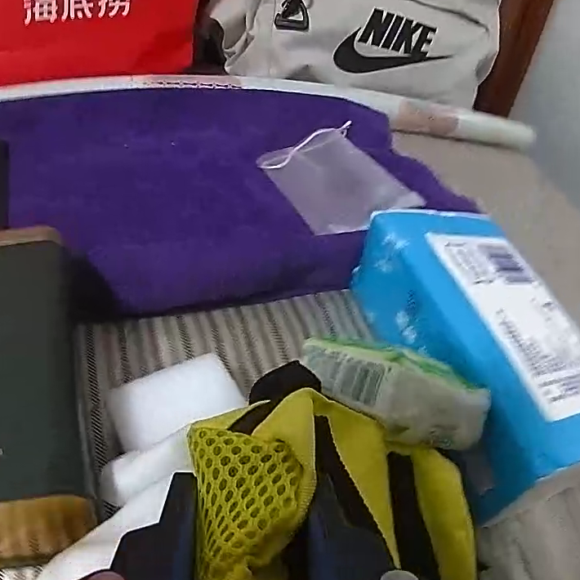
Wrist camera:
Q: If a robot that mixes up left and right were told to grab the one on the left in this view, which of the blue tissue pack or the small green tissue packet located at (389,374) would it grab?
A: The blue tissue pack
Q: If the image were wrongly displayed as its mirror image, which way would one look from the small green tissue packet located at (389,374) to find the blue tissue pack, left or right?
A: Left
